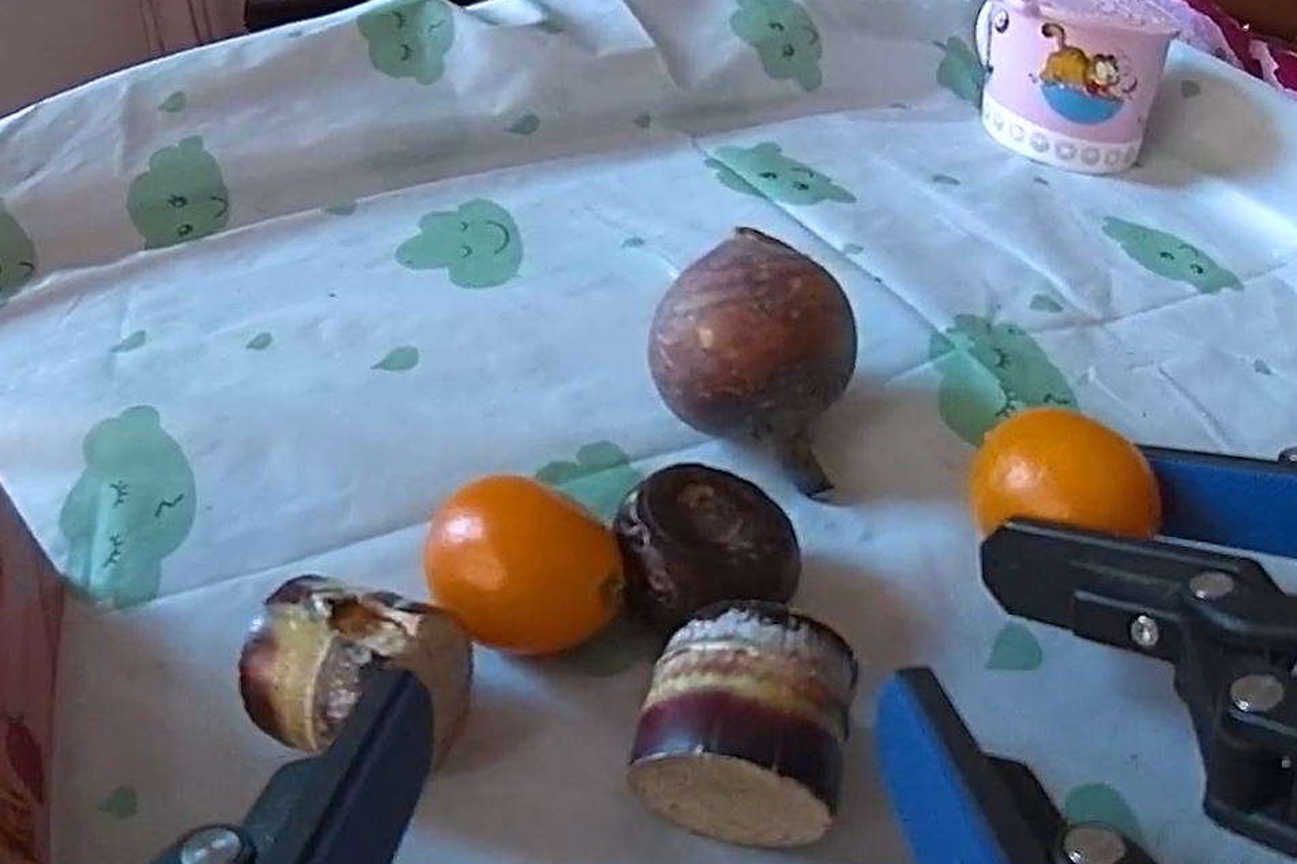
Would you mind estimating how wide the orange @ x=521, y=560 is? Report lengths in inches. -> 1.4 in
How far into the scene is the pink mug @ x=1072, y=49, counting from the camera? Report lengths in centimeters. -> 30.4 cm
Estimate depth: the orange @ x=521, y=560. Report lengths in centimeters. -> 14.5 cm
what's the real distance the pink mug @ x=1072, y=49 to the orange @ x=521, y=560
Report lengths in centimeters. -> 33.3 cm
